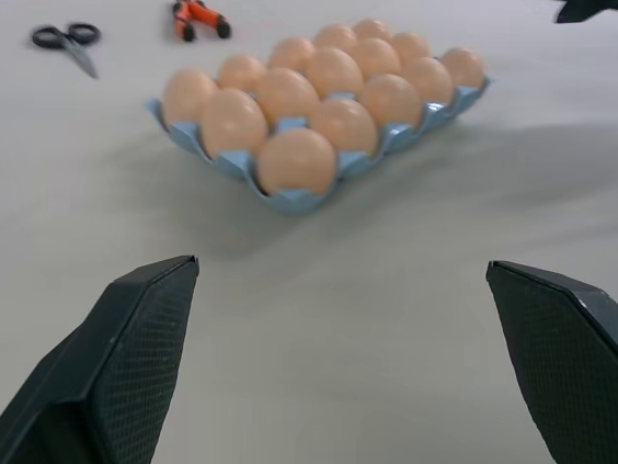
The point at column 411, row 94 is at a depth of 28.2 cm.
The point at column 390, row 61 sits 31.4 cm from the camera.
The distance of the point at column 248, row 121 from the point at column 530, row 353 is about 20.4 cm.
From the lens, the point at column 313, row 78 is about 28.1 cm away.
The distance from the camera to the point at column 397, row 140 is 27.9 cm.
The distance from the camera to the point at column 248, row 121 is 25.0 cm.
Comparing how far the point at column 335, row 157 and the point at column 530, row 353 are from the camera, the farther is the point at column 335, row 157.
